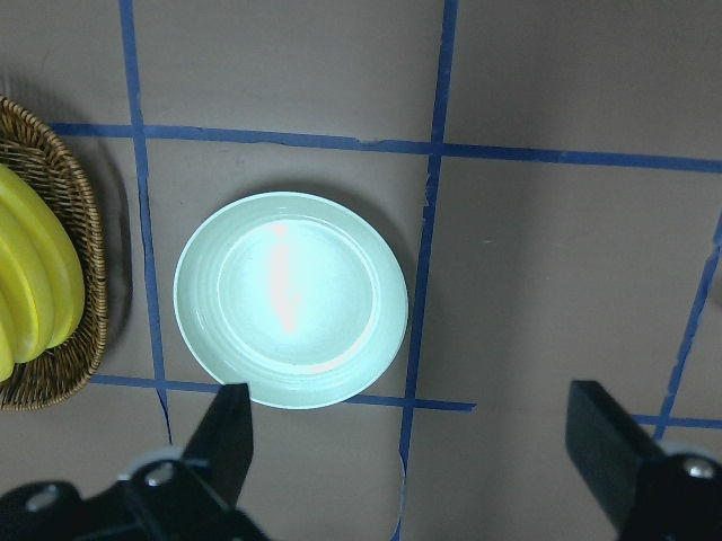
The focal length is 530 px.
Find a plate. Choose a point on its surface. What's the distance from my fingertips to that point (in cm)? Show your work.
Where the fingertips would meet: pixel (407, 397), depth ≈ 15.9 cm
Plate: pixel (291, 299), depth ≈ 45.7 cm
Forward = object depth − fingertip depth = 45.7 − 15.9 = 29.8 cm
Right of the fingertips ≈ -7.9 cm
Down from the fingertips ≈ -1.3 cm
Straight-line distance = √(forward² + right² + down²) = √(29.8² + (-7.9)² + (-1.3)²) = 30.9 cm
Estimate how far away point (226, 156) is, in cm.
42.4
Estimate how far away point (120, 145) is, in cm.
42.5
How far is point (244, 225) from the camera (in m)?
0.430
